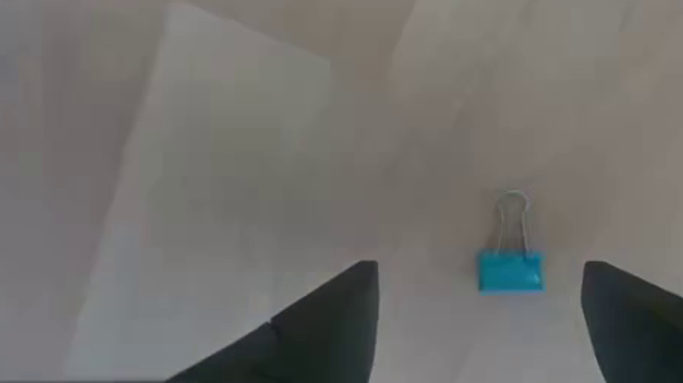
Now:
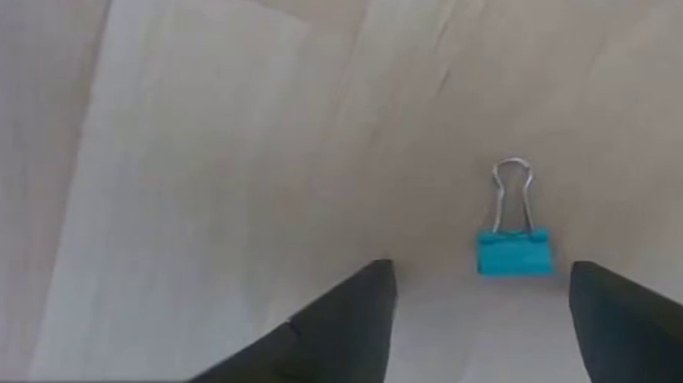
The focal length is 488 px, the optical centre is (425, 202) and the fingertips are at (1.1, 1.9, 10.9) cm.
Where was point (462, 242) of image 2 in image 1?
[464, 261]
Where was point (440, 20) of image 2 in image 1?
[458, 66]
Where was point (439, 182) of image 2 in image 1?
[447, 209]
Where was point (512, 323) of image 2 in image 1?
[505, 334]
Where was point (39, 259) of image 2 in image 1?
[76, 262]
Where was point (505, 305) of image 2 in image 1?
[499, 318]
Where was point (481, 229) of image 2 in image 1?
[482, 250]
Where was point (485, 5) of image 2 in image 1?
[499, 56]
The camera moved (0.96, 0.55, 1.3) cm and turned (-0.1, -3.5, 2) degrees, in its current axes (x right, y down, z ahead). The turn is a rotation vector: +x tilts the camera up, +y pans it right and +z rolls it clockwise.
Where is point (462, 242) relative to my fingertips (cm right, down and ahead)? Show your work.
Same point in image 1: (464, 261)
Lens distortion: small
Corrected for the turn = (464, 261) rotated by (0.1, 3.5, -2) degrees = (496, 259)
Shift in x = 496 - 462 = 34 px
Pixels from centre = 496 - 425 = 71 px
Depth = (focal length × move right - pixels from centre × move ahead) / shift = (488 × 0.96 - 71 × 1.3) / 34 = (468.48 - 92.3) / 34 = 376.18 / 34 = 11.1 cm
Right of the camera = (x - centre x) × depth / focal length = (462 - 425) × 11.1 / 488 = 0.8 cm
Down from the camera = (y - centre y) × depth / focal length = (242 - 202) × 11.1 / 488 = 0.9 cm
From the fingertips = (right, down, depth) - fingertips = (0.8, 0.9, 11.1) - (1.1, 1.9, 10.9) = (-0.3, -1.0, 0.2) cm
Would closing now pinch that exact spot? maybe
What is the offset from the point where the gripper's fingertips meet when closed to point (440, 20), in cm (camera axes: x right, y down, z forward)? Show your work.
Same point in image 1: (458, 66)
Lens distortion: small
Corrected for the turn = (458, 66) rotated by (0.1, 3.5, -2) degrees = (483, 63)
Shift in x = 483 - 440 = 43 px
Pixels from centre = 483 - 425 = 58 px
Depth = (focal length × move right - pixels from centre × move ahead) / shift = (488 × 0.96 - 58 × 1.3) / 43 = (468.48 - 75.4) / 43 = 393.08 / 43 = 9.1 cm
Right of the camera = (x - centre x) × depth / focal length = (440 - 425) × 9.1 / 488 = 0.3 cm
Down from the camera = (y - centre y) × depth / focal length = (20 - 202) × 9.1 / 488 = -3.4 cm
From the fingertips = (right, down, depth) - fingertips = (0.3, -3.4, 9.1) - (1.1, 1.9, 10.9) = (-0.8, -5.3, -1.8) cm
Would closing now pinch that exact spot? no
